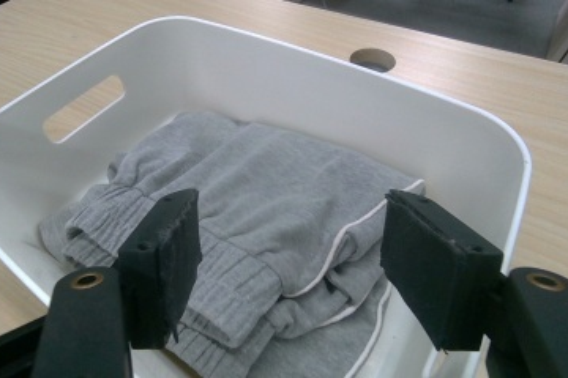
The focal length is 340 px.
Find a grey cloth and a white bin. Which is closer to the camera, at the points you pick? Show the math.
Grey cloth: at (291, 189), depth ≈ 23.7 cm
White bin: at (190, 65), depth ≈ 30.5 cm
Compare the depths: 23.7 < 30.5
Closer: grey cloth
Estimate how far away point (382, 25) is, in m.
0.425
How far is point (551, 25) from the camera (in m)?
1.621
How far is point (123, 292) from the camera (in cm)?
6.9
